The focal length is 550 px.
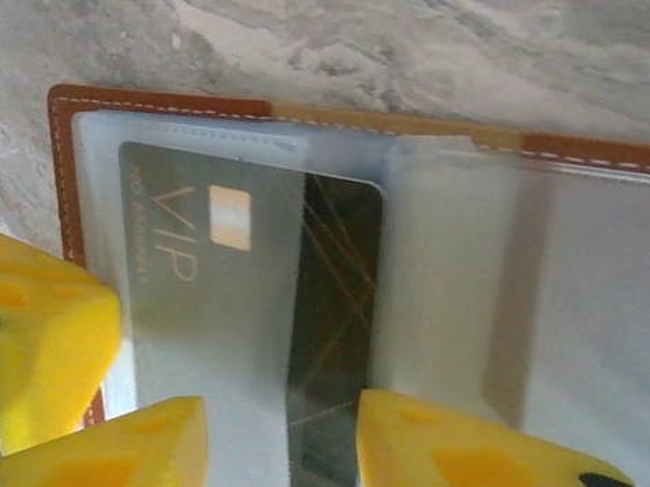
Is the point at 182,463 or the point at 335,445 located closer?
the point at 182,463

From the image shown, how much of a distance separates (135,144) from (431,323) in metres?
0.065

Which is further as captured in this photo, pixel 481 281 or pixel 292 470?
pixel 292 470

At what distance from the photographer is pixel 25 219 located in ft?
0.485

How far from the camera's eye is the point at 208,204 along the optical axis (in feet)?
0.330

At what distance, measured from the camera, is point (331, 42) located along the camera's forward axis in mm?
90

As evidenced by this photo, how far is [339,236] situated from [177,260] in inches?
1.44

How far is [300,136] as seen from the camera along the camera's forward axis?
0.089 metres

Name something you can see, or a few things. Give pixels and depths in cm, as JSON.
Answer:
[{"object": "dark card", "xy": [335, 296], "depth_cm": 9.4}]

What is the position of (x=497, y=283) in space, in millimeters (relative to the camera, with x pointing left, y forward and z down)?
(-25, 84, 6)

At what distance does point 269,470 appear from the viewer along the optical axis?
4.53 inches

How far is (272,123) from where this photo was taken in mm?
96

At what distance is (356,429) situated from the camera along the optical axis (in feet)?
0.334

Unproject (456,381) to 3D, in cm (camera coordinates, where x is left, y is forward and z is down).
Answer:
(-2.1, 9.1, 2.2)

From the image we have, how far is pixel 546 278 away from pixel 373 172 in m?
0.029

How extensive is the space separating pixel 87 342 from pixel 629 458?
0.093 metres

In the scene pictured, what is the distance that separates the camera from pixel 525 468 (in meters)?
0.069
